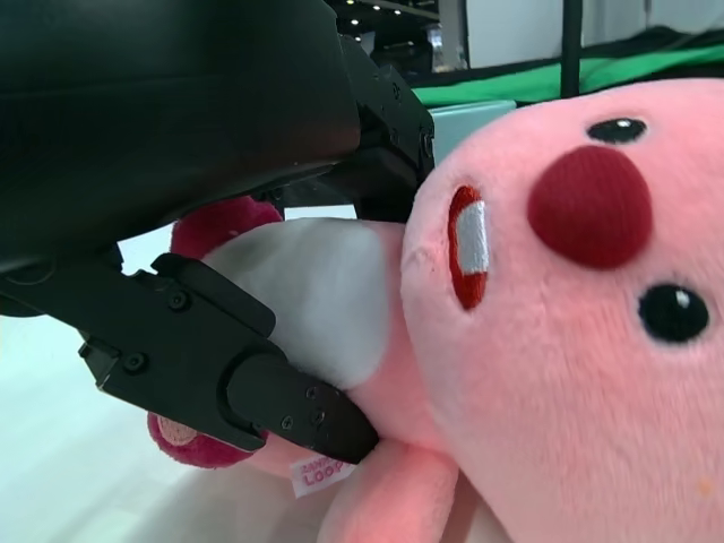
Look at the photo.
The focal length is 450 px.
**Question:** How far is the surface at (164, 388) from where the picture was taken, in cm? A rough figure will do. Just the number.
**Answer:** 8

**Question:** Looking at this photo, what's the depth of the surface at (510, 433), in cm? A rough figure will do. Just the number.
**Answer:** 7

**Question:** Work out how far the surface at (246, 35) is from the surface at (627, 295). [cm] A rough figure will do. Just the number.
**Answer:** 7

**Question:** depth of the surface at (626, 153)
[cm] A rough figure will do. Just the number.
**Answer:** 7

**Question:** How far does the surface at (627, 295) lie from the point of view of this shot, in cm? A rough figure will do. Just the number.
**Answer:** 6

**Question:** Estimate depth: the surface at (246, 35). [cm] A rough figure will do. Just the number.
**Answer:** 7

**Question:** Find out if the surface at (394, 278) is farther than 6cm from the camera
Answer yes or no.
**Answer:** Yes

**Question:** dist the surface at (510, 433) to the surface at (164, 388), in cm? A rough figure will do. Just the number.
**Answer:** 6

